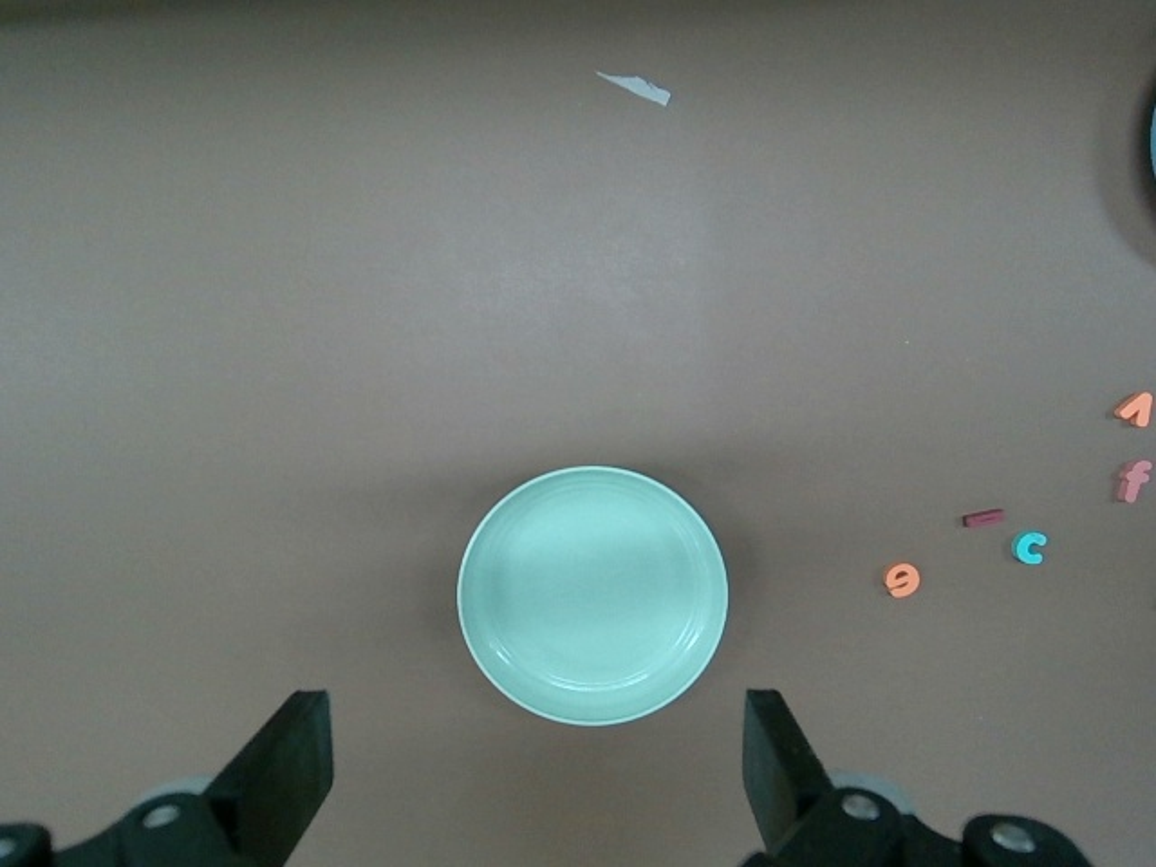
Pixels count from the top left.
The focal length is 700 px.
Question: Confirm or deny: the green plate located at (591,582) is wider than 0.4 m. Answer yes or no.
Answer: No.

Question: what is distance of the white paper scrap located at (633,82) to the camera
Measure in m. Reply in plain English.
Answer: Around 0.490 m.

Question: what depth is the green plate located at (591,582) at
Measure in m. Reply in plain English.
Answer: Its depth is about 0.530 m.

